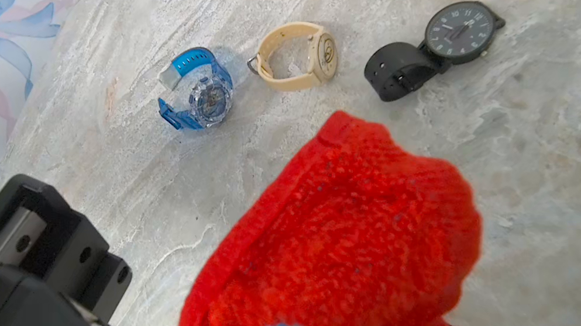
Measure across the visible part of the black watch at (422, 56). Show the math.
Real size ≈ 8.6 cm
Endpoints: (373, 88), (492, 12)
Size in the image = √((492 − 373)² + (88 − 12)²) = 141 px
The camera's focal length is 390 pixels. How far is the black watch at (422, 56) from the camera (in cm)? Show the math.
Depth = focal length × real size / size in the image = 390 × 8.6 / 141 = 23.8 cm
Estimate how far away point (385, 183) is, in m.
0.083
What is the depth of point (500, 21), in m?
0.243
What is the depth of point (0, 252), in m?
0.129
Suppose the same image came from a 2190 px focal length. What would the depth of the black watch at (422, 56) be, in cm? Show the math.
Depth = focal length × real size / size in the image = 2190 × 8.6 / 141 = 133.6 cm
